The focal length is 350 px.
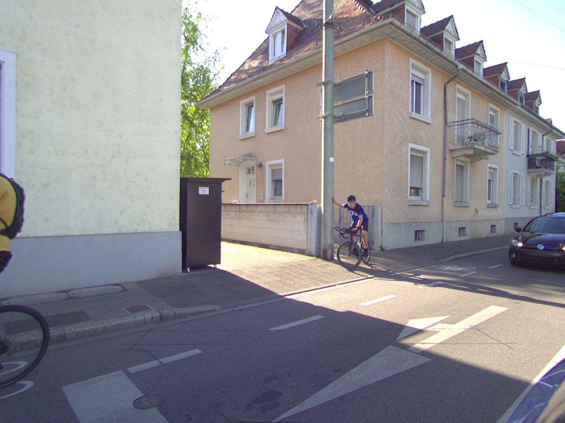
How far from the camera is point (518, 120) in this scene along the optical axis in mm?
22781

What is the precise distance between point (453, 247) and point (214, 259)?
9.42m

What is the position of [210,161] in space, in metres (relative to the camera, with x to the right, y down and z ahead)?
(-4.31, -2.85, 20.73)

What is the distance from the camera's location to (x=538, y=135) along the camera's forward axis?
25.7 metres

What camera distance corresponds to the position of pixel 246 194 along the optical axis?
18.5 meters

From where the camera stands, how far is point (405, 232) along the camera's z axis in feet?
43.1

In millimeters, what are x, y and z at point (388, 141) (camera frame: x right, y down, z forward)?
(3700, -2351, 12409)

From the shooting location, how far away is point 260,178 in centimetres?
1727

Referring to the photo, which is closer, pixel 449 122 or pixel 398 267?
pixel 398 267

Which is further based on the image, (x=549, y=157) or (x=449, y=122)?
(x=549, y=157)

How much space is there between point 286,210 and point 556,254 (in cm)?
705

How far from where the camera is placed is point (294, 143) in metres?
15.5

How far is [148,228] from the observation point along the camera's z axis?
6.71 metres

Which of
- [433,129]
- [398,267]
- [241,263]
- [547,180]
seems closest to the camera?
[241,263]

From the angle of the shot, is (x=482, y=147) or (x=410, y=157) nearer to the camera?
(x=410, y=157)

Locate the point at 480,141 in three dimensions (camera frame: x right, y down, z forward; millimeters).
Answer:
(8327, -2866, 15169)

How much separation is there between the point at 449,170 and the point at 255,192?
8905 millimetres

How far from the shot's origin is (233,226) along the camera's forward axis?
42.6 feet

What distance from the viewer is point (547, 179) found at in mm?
26860

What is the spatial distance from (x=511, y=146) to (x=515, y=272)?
51.3 feet

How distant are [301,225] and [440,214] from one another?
7806mm

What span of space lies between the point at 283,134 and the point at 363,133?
14.3ft

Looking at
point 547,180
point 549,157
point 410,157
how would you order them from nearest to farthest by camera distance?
point 410,157 → point 549,157 → point 547,180
